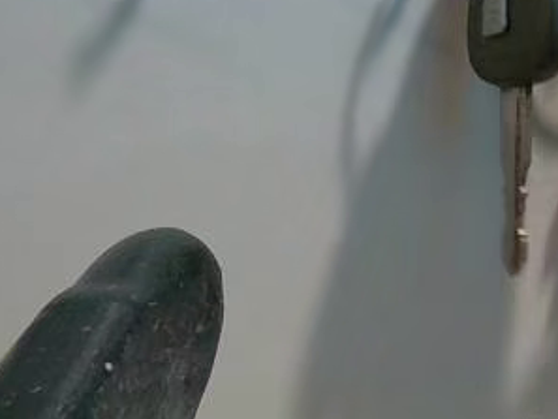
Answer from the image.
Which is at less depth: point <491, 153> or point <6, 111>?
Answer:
point <6, 111>
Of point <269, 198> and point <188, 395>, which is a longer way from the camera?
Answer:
point <269, 198>
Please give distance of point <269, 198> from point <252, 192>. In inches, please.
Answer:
0.2 in
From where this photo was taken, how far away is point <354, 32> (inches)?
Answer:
7.2 in
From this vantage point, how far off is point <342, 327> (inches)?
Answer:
8.1 in
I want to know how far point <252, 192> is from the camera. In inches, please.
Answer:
7.3 in
